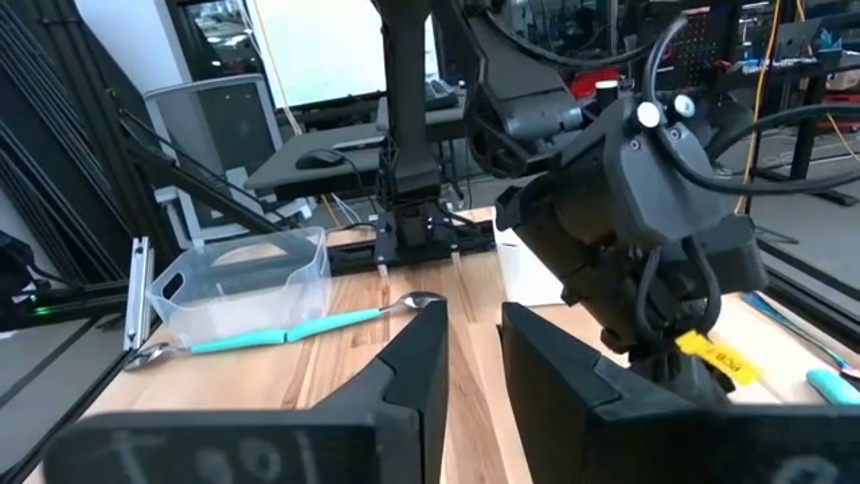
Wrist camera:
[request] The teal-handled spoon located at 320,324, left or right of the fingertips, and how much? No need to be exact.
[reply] left by 151 millimetres
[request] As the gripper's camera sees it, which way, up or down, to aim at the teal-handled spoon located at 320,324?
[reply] down
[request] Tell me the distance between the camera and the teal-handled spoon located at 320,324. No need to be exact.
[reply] 513 millimetres
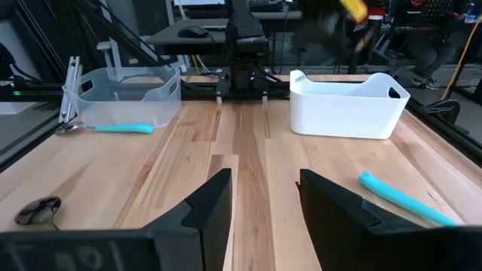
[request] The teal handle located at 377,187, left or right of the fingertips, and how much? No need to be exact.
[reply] right by 160 millimetres
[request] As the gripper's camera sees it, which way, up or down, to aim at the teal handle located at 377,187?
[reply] down
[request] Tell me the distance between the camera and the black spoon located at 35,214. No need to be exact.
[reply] 287 millimetres
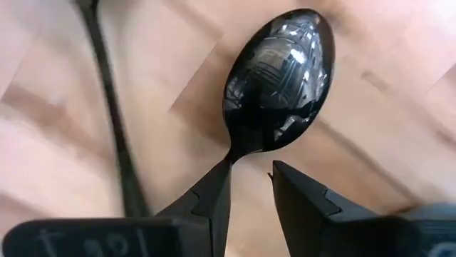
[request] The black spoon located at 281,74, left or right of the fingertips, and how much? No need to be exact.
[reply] right by 8 millimetres
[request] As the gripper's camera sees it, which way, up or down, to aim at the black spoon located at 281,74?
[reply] up
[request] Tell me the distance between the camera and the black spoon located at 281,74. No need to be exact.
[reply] 90 millimetres
